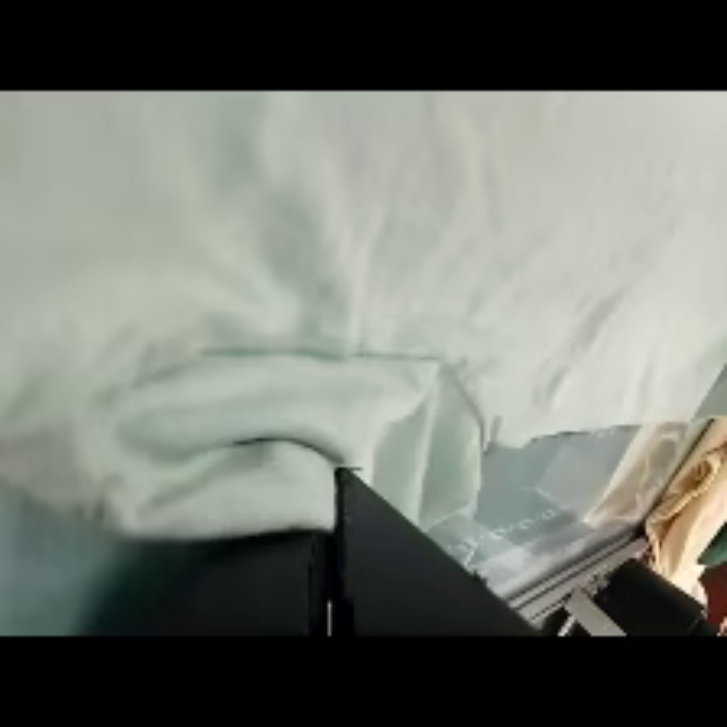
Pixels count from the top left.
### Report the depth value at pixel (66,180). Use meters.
0.122

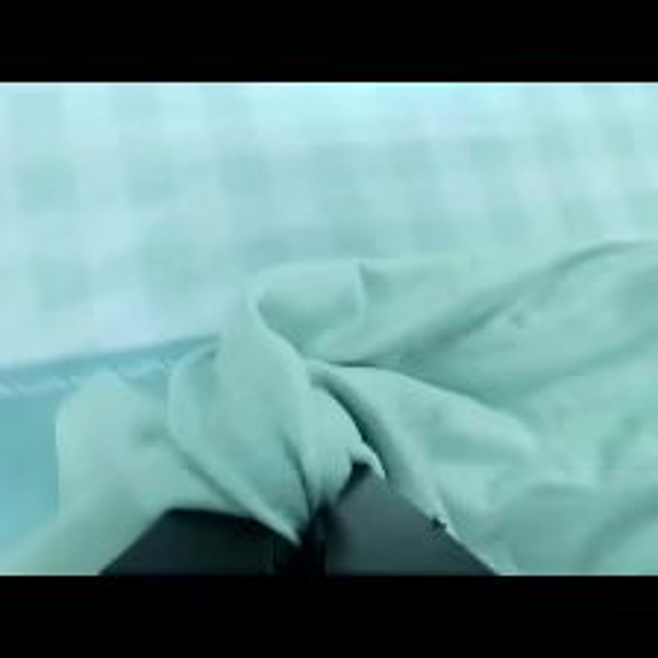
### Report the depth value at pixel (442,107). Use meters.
0.650

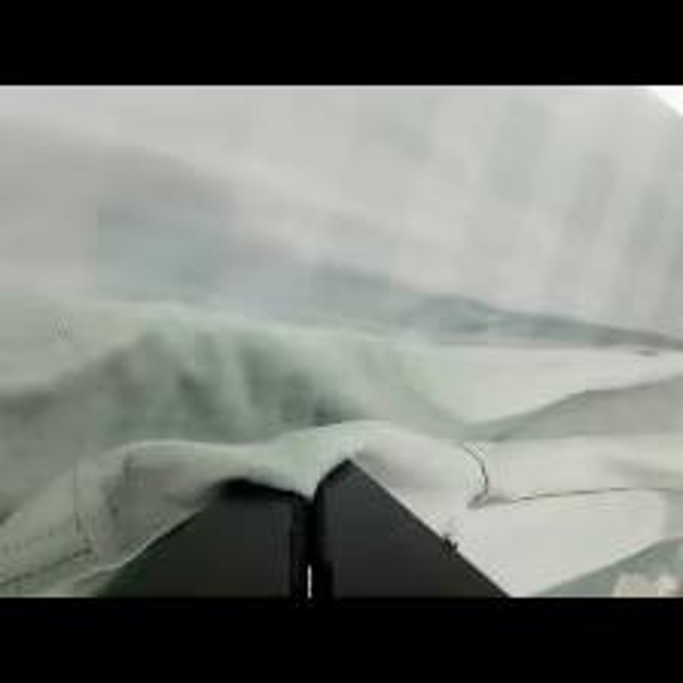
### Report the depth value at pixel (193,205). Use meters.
0.184

